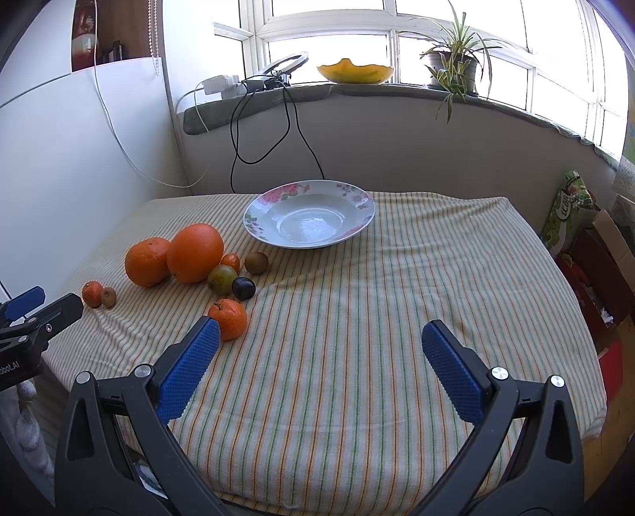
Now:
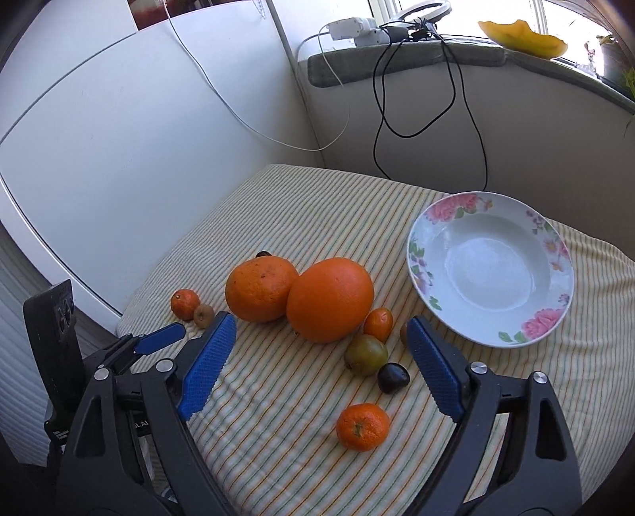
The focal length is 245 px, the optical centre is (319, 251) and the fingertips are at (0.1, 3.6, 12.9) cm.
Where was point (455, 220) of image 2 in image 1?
[281, 201]
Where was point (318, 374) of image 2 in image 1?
[193, 304]
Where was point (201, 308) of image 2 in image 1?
[106, 288]
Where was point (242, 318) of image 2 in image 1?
[137, 284]
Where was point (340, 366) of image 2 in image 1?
[208, 294]
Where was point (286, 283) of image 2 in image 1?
[166, 249]
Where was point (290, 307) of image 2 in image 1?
[168, 257]
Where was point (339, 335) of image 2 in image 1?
[204, 273]
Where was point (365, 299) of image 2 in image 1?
[216, 243]
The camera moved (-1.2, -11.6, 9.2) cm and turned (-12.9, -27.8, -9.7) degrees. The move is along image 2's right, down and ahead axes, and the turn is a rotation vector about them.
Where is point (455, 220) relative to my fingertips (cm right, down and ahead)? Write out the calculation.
Same point in image 1: (281, 201)
Lens distortion: significant, but it mostly cancels in the depth
With the camera's turn undone = (281, 201) rotated by (12.9, 27.8, 9.7) degrees = (421, 139)
Disparity in y = 139 - 220 = -81 px
Pixels from centre = 139 - 251 = -112 px
Depth = (focal length * move down - pixels from centre * move ahead) / disparity = (245 * (-11.6) - (-112) * 9.2) / (-81) = (-2842 - (-1030.4)) / (-81) = -1811.6 / (-81) = 22.4 cm
Right of the camera ≈ 14.1 cm
Down from the camera ≈ -3.2 cm
From the fingertips = (right, down, depth) - fingertips = (14.1, -3.2, 22.4) - (0.1, 3.6, 12.9) = (14.0, -6.8, 9.5) cm
Would the fingertips close on that exact spot? no
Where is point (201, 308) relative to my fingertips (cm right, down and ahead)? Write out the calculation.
Same point in image 1: (106, 288)
Lens distortion: significant, but it mostly cancels in the depth
With the camera's turn undone = (106, 288) rotated by (12.9, 27.8, 9.7) degrees = (263, 210)
Disparity in y = 210 - 308 = -98 px
Pixels from centre = 210 - 251 = -41 px
Depth = (focal length * move down - pixels from centre * move ahead) / disparity = (245 * (-11.6) - (-41) * 9.2) / (-98) = (-2842 - (-377.2)) / (-98) = -2464.8 / (-98) = 25.2 cm
Right of the camera ≈ -13.6 cm
Down from the camera ≈ 6.5 cm
From the fingertips = (right, down, depth) - fingertips = (-13.6, 6.5, 25.2) - (0.1, 3.6, 12.9) = (-13.7, 2.9, 12.3) cm
Would the fingertips close on that exact spot? no
